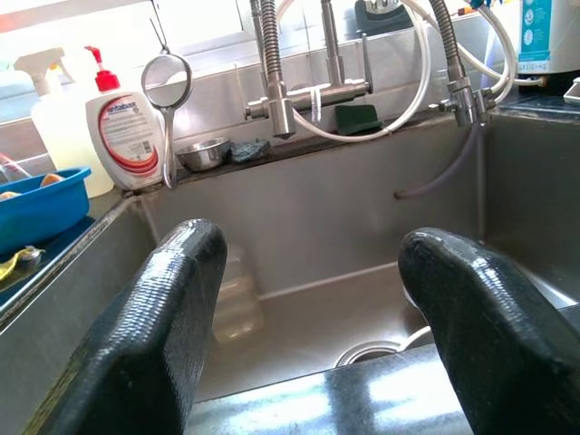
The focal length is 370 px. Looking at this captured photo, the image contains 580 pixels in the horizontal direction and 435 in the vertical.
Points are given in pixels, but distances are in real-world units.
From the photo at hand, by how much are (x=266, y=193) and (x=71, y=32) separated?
0.365 metres

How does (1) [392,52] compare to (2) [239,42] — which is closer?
(1) [392,52]

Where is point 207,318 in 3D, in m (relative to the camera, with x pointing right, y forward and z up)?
(-0.020, 0.083, -0.023)

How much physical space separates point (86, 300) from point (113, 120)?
26.2 cm

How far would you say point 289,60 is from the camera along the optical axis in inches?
21.35

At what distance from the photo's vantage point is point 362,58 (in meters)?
0.533

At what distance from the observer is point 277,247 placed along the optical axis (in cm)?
57.2

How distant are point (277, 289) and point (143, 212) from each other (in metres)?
0.240

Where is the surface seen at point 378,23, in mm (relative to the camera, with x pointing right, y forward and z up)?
(134, 574, 306)

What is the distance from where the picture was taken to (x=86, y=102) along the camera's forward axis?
48.2 cm

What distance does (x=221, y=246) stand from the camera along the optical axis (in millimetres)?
98

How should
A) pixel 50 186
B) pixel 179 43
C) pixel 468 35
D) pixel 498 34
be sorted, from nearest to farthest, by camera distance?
pixel 50 186, pixel 498 34, pixel 468 35, pixel 179 43

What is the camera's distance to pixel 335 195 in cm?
55.7

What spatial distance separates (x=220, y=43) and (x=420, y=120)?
1.147 feet

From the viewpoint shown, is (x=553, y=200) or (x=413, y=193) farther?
(x=413, y=193)

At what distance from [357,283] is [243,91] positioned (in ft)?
1.148

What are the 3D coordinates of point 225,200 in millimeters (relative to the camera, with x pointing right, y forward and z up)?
(-101, 537, 22)

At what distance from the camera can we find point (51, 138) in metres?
0.502

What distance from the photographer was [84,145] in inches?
19.84

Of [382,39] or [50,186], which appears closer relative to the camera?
[50,186]

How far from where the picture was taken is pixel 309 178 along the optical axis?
54.2 cm

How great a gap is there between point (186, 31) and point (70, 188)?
34.9cm

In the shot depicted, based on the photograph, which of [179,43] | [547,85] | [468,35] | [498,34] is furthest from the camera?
[179,43]
